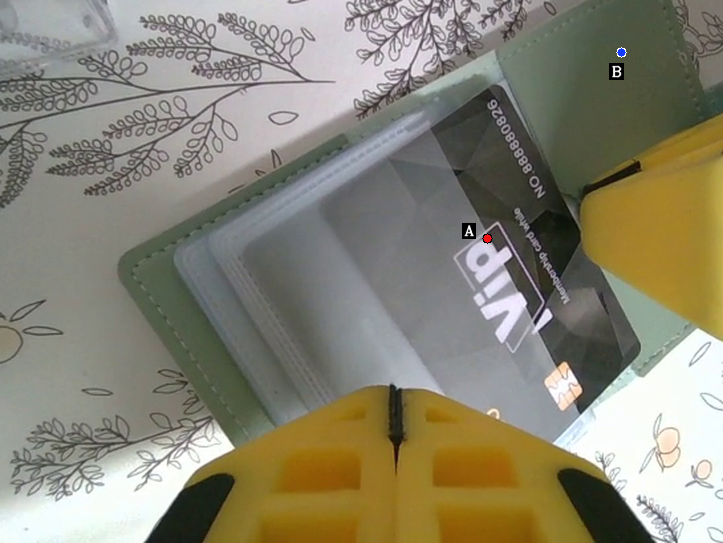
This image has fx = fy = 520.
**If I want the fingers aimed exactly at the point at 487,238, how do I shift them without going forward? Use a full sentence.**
The lateral and vertical move bringing the gripper in line with the point at 487,238 is 2.2 cm right and 1.5 cm up.

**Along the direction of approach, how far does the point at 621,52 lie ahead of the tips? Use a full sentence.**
To be level with the point at 621,52, the gripper must still advance 7.8 cm.

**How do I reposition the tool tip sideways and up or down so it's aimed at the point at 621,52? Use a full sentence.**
The sideways and vertical offset from the gripper's axis to the point at 621,52 is 6.3 cm right and 5.3 cm up.

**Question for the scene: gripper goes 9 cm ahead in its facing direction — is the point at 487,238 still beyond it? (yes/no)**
No

